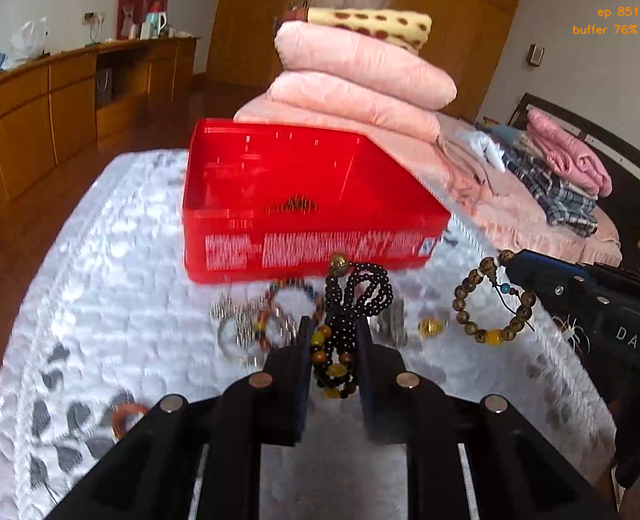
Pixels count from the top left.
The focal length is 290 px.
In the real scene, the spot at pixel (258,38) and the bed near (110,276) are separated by 4.011 meters, point to point.
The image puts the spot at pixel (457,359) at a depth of 0.221 meters.
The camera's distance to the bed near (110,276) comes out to 0.201 meters.
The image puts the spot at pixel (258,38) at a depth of 2.917 meters.
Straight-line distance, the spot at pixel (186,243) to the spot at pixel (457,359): 0.238 meters.
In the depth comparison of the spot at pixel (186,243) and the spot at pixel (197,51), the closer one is the spot at pixel (186,243).
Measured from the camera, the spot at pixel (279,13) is 2.678 meters away.
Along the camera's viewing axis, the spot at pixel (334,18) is 0.740 meters out.
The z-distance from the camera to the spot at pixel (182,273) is 0.228 meters.
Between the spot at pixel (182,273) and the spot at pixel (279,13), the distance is 3.997 meters.
